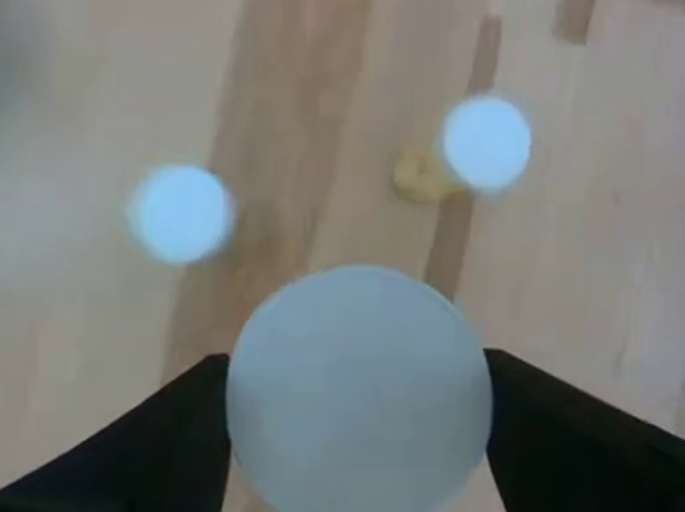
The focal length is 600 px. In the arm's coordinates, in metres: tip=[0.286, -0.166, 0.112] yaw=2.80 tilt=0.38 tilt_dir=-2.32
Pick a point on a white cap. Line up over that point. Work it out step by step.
White cap: at (360, 397)
Going straight down, the gripper lands at: (352, 379)
Offset right in the picture: about -0.002 m
Offset up in the picture: about -0.001 m
Picture right, in the arm's axes = (cos(yaw), sin(yaw)) = (cos(2.80), sin(2.80)) = (-0.942, 0.335)
Picture up, in the arm's axes = (-sin(yaw), cos(yaw)) = (-0.335, -0.942)
Move = offset right * picture right + offset up * picture up = -0.002 * (-0.942, 0.335) + (-0.001) * (-0.335, -0.942) = (0.002, 0.000) m
Goal = tip + move = (0.286, -0.166) + (0.002, 0.000) = (0.288, -0.166) m
Distance to move = sqrt(0.002^2 + 0.000^2) = 0.002 m
Lined up already (within 0.02 m)? 0.002 < 0.02, so yes
